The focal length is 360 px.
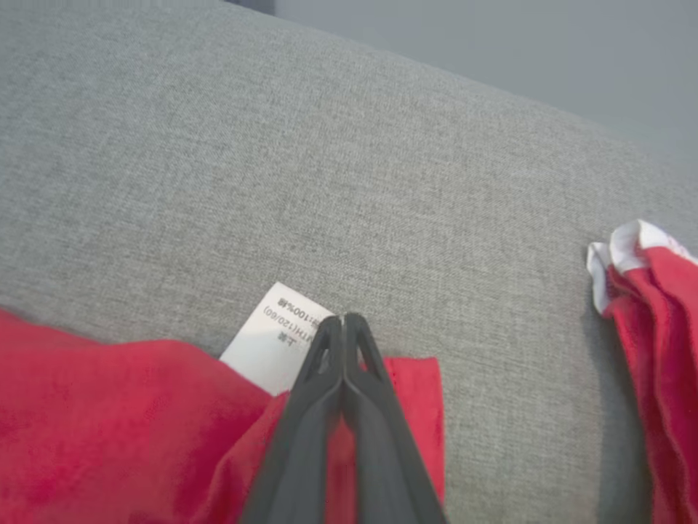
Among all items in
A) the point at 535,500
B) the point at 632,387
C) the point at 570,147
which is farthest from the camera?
the point at 570,147

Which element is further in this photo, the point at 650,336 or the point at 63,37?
the point at 63,37

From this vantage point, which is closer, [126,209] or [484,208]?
[126,209]

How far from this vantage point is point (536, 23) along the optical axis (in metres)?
0.37

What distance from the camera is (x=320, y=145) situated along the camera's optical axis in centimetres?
14.2

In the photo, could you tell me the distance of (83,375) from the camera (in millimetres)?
80

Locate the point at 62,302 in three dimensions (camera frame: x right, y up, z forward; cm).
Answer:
(-8.3, -1.2, 9.9)

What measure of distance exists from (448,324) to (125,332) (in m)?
0.10

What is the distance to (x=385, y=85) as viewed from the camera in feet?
0.55

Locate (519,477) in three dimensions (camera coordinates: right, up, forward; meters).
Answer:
(0.052, -0.066, 0.105)

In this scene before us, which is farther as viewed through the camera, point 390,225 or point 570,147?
point 570,147

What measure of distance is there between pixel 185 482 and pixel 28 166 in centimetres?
11.3

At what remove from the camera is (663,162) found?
0.19 metres

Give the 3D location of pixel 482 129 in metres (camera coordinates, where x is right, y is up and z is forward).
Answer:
(0.059, 0.059, 0.168)

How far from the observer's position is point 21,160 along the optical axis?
11.4 centimetres

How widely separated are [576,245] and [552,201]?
22 mm

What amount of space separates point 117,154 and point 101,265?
0.136 ft

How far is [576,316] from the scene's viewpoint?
0.13 meters

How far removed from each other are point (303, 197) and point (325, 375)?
0.07 meters

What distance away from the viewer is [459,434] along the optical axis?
0.350 feet

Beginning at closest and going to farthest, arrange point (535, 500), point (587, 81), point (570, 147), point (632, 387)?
1. point (535, 500)
2. point (632, 387)
3. point (570, 147)
4. point (587, 81)

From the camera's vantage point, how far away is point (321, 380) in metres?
0.08

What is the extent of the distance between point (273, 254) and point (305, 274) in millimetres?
13
